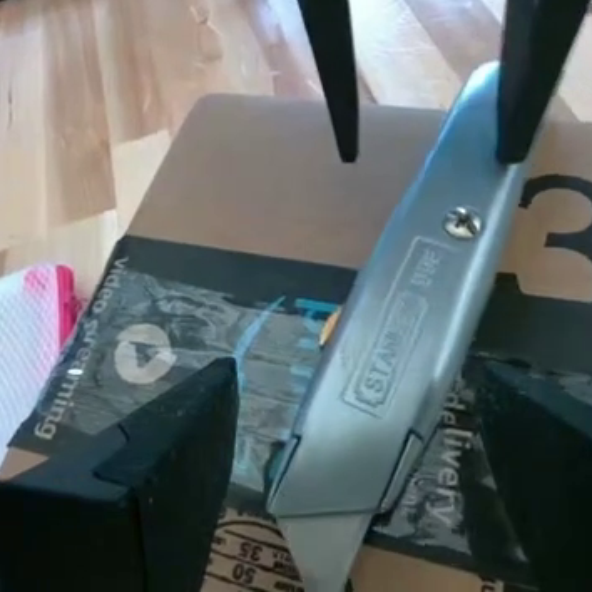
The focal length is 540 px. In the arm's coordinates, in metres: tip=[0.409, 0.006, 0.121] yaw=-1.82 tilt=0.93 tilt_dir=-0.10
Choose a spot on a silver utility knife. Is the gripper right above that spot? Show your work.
Silver utility knife: at (397, 348)
Where the gripper would land: (354, 419)
Error right in the image ~ 0.011 m
Error up in the image ~ 0.015 m
Image right, in the arm's axes = (cos(yaw), sin(yaw)) = (cos(-1.82), sin(-1.82)) = (-0.247, -0.969)
Image up, in the arm's axes = (-sin(yaw), cos(yaw)) = (0.969, -0.247)
Move = error right * image right + error up * image up = 0.011 * (-0.247, -0.969) + 0.015 * (0.969, -0.247) = (0.012, -0.014) m
Goal = tip + move = (0.409, 0.006) + (0.012, -0.014) = (0.421, -0.008) m
Length of the move = sqrt(0.012**2 + (-0.014)**2) = 0.018 m
Lined up (within 0.02 m)? 0.018 < 0.02, so yes
